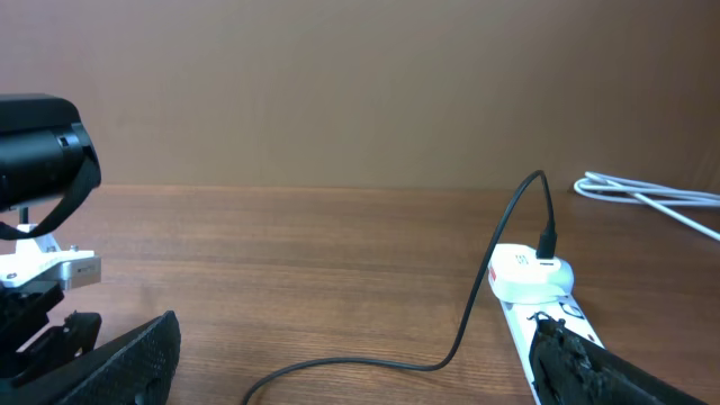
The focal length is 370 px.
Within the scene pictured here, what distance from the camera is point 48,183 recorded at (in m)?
0.230

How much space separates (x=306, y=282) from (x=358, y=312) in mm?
74

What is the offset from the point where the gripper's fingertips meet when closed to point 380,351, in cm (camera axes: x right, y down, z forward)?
(2.2, 9.7, 22.5)

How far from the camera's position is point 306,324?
350mm

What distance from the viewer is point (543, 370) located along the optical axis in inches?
3.53

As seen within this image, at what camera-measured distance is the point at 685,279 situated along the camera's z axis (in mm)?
401

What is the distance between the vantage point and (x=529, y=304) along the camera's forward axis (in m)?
0.329

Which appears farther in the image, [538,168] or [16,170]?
[538,168]

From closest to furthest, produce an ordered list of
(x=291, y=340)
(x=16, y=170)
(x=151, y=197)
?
(x=16, y=170), (x=291, y=340), (x=151, y=197)

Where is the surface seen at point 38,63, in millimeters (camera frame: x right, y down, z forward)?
(-519, -225, 591)

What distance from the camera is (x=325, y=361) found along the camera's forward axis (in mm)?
309

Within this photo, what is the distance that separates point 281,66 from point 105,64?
291mm

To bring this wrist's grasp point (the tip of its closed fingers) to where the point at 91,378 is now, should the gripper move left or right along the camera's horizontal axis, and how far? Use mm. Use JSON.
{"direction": "left", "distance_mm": 46}

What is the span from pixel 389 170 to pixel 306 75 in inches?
8.10

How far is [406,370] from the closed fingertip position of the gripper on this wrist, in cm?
23.5

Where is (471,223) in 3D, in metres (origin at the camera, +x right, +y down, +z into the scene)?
(0.166, 0.031, 0.525)

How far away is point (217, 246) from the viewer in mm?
479

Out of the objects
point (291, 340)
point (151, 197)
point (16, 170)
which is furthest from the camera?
point (151, 197)

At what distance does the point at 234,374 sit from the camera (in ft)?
0.988

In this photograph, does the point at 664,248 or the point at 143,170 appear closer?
the point at 664,248

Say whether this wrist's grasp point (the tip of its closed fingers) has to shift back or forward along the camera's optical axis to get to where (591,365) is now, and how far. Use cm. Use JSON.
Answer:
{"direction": "back", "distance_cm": 2.2}

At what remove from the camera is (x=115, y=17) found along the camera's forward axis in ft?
1.805

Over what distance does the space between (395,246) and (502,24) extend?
0.353 metres

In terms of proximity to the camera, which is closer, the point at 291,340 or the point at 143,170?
the point at 291,340

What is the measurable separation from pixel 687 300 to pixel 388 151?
0.419m

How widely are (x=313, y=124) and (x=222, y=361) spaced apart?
0.396 metres

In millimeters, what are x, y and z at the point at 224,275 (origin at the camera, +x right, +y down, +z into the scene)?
(-153, 85, 423)
